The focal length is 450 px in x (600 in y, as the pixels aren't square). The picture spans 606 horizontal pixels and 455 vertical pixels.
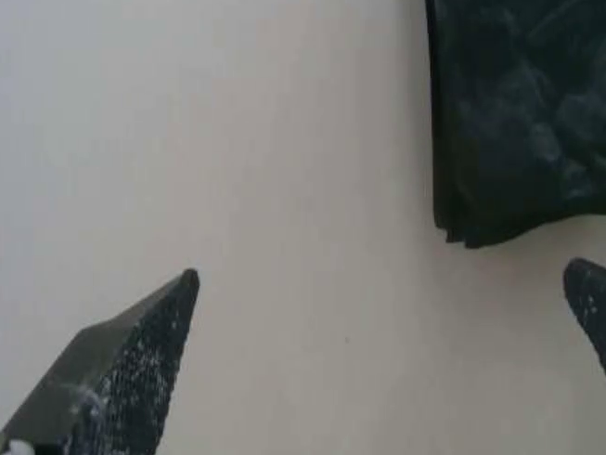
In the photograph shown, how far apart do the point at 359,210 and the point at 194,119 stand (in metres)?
0.19

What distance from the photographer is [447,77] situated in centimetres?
40.2

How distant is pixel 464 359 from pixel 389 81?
25.6 centimetres

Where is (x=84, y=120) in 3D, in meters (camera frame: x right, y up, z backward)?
(-0.228, 0.085, -0.497)

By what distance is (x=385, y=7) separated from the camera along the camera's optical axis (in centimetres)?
45.8

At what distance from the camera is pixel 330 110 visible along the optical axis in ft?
1.58

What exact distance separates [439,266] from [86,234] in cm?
39.4

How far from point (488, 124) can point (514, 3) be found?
8.2 centimetres

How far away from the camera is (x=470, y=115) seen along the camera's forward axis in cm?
40.3

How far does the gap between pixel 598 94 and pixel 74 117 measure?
0.52 meters

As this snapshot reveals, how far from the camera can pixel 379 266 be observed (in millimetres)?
504

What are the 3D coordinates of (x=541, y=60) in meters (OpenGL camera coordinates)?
(0.215, 0.112, -0.386)

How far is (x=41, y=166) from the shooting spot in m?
0.51

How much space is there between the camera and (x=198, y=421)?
0.55m

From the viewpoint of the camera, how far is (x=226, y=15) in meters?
0.47

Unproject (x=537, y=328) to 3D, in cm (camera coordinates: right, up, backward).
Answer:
(27.6, -8.9, -50.1)

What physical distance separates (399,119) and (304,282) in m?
0.17

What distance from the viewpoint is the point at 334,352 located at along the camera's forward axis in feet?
1.71
